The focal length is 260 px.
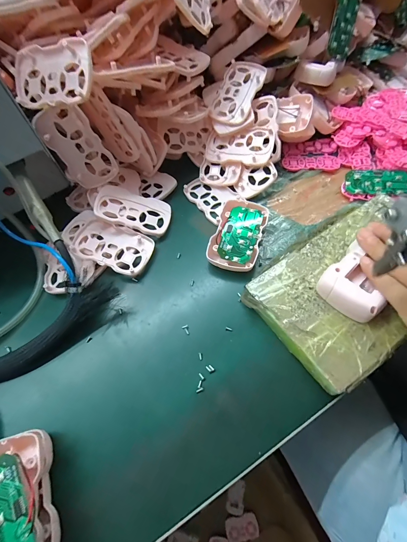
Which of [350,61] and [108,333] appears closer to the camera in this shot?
[108,333]

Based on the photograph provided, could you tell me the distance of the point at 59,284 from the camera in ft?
0.966

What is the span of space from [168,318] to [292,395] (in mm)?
135

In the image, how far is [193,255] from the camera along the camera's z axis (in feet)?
1.011

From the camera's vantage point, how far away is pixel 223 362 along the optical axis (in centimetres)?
24.4

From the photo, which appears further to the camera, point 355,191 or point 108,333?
point 355,191

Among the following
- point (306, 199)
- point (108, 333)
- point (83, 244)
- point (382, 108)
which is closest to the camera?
point (108, 333)

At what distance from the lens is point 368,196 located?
1.077 feet

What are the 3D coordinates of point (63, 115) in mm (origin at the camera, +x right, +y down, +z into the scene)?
(-144, -160, 272)

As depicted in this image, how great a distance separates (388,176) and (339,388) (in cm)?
27.8

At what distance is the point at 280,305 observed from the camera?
0.244 meters

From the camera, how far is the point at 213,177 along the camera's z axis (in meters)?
0.359

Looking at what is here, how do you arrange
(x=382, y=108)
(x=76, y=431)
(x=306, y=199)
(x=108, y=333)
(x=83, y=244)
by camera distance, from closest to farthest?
(x=76, y=431)
(x=108, y=333)
(x=83, y=244)
(x=306, y=199)
(x=382, y=108)

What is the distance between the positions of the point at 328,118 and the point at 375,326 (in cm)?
30.6

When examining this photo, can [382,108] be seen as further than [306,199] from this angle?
Yes

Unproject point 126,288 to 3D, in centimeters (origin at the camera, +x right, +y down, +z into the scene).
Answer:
(-8.5, 1.9, 29.3)

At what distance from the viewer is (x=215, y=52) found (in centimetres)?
36.6

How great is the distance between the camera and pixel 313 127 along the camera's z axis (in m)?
0.380

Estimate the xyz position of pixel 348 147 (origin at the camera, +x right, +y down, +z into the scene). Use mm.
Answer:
(201, -171, 363)

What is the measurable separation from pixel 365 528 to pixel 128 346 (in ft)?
0.932

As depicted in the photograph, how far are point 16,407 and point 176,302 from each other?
0.175 meters

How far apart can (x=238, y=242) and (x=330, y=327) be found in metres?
0.124

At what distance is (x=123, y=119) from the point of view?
0.948ft
